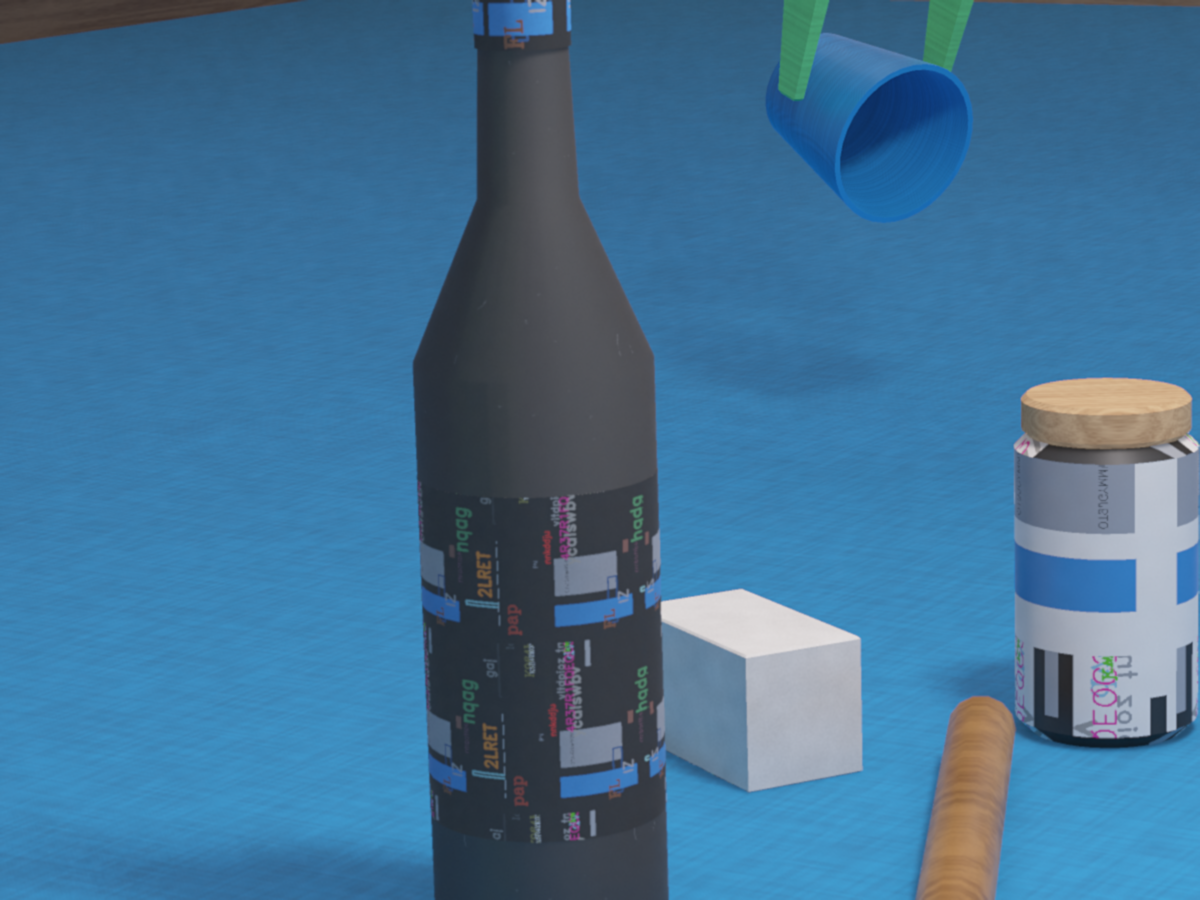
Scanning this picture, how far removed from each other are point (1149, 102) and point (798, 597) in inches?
74.99

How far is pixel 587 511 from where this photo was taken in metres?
1.092

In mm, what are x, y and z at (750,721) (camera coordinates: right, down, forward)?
(54, 98, 1281)

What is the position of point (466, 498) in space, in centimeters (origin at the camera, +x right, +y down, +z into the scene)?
(-4.1, 1.5, 109.5)

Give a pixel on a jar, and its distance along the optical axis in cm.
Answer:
(1106,562), 130.7 cm

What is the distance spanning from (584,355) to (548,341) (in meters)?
0.012

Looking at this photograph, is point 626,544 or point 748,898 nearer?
point 626,544

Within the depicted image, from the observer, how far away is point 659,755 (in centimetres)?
113.2

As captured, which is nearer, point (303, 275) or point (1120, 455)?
point (1120, 455)

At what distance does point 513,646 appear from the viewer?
1.098 meters

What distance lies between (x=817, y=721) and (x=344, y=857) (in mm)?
184

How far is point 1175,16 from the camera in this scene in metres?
4.241

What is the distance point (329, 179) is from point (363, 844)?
1803 mm

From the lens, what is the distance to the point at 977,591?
5.134 ft

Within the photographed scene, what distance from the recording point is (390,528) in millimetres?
1719

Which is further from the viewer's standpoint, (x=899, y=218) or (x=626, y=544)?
(x=899, y=218)

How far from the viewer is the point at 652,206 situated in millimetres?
2784

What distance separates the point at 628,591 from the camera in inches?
43.56
